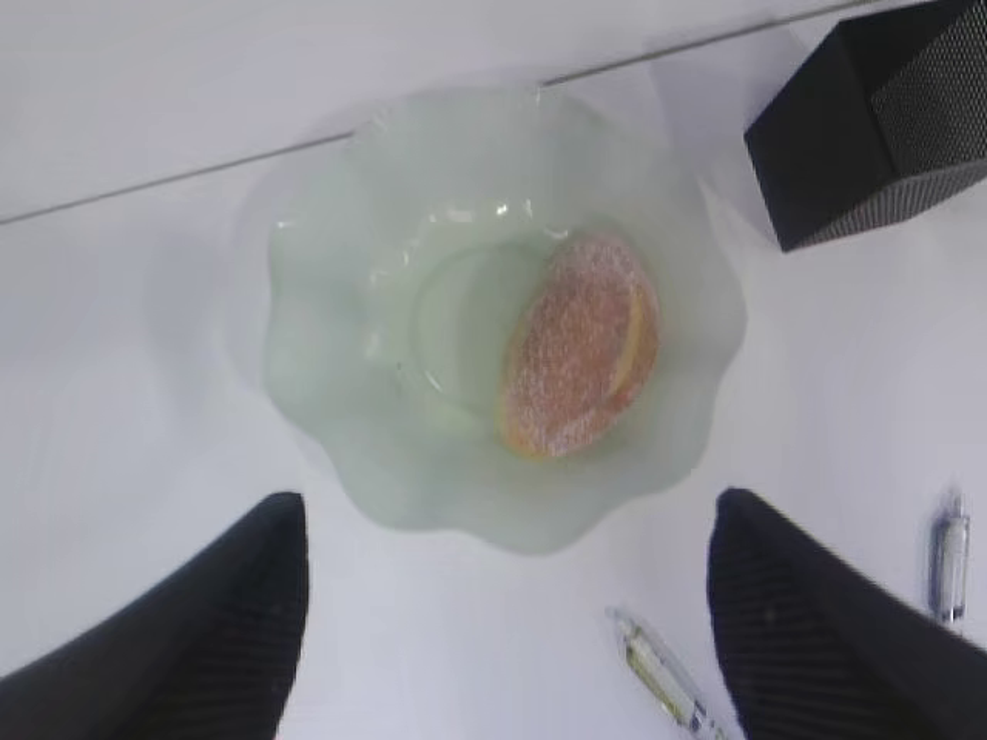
- How far must I push the gripper forward so the fingertips line up with the bread? Reply in plain English.
- 20.9 cm along the approach axis.
- Give the lateral move that would center the gripper on the bread. Reply in plain English.
- About 3.6 cm to the right, I think.
